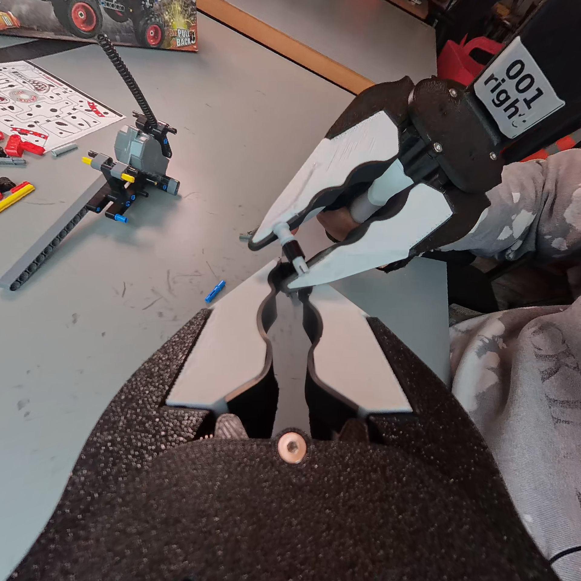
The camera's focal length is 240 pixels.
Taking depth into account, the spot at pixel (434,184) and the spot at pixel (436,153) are 0.6in apart.
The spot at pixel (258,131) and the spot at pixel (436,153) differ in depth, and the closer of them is the spot at pixel (436,153).
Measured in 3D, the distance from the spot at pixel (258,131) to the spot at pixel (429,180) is 12.1in.
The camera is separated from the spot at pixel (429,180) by 5.6in.
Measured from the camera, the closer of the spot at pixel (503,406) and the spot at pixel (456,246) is the spot at pixel (503,406).
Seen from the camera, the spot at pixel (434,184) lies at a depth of 5.4in.
